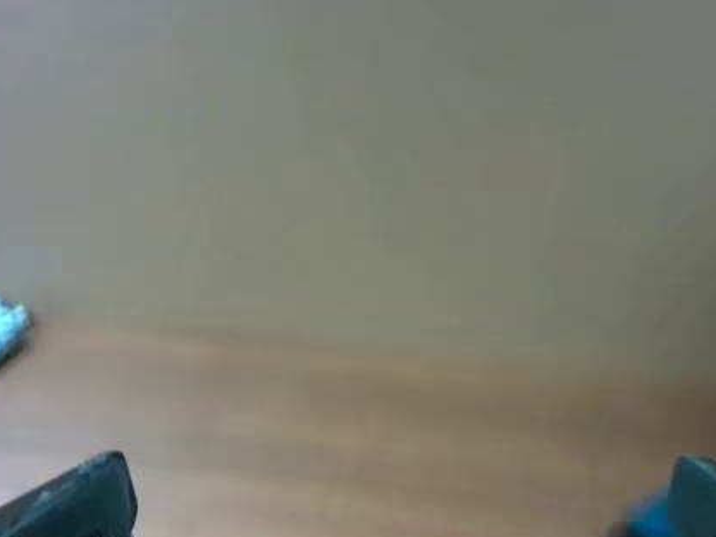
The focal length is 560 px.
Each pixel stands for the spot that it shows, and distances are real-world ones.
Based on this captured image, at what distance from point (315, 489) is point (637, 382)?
396 millimetres

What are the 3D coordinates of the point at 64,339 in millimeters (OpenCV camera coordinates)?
(-393, 97, 794)

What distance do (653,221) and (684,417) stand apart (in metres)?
0.22

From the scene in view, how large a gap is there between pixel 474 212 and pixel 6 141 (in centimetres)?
57.3

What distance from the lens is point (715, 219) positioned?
0.53 metres

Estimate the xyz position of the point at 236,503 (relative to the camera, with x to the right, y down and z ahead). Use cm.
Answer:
(-10.4, 20.6, 49.6)

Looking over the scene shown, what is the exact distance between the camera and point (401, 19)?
53.7 centimetres

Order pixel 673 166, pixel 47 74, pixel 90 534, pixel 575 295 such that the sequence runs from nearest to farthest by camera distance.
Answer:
1. pixel 90 534
2. pixel 673 166
3. pixel 575 295
4. pixel 47 74

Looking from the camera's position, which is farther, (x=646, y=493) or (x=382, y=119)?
(x=382, y=119)

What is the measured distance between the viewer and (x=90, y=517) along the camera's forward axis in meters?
0.08

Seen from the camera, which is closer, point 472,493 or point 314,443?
point 472,493

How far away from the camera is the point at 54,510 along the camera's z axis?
0.08 metres

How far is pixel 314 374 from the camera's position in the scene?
0.69m

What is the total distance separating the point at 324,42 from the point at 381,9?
6.6cm

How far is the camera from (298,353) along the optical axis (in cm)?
73.5

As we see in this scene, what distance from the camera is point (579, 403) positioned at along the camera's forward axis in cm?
60.6

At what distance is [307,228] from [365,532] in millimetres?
342

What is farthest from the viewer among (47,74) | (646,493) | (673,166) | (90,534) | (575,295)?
(47,74)

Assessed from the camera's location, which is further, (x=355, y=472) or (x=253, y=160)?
(x=253, y=160)

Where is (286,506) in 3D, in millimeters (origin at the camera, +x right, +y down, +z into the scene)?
(-61, 208, 490)

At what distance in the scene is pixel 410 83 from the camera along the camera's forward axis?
0.56 meters

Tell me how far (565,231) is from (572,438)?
0.22 meters

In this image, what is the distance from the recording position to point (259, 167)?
25.51 inches
